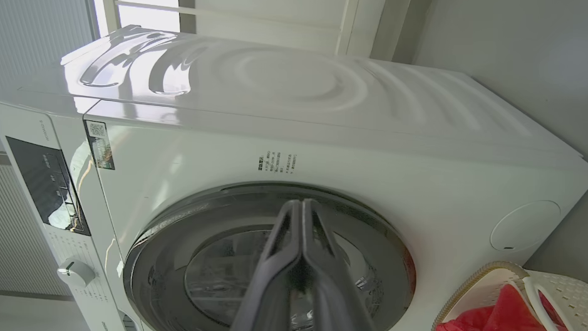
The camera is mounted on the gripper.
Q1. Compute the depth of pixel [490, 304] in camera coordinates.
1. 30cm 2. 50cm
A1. 2

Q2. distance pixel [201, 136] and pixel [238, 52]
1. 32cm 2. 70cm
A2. 1

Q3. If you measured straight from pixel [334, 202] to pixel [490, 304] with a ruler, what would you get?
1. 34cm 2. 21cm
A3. 1

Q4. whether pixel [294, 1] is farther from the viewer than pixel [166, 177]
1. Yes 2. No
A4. 1

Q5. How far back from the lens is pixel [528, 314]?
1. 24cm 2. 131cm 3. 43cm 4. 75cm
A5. 3

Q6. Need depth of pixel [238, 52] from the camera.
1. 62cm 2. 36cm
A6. 1

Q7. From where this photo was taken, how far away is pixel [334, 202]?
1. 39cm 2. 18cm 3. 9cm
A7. 1

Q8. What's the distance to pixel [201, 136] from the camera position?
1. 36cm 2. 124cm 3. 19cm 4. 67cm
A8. 1

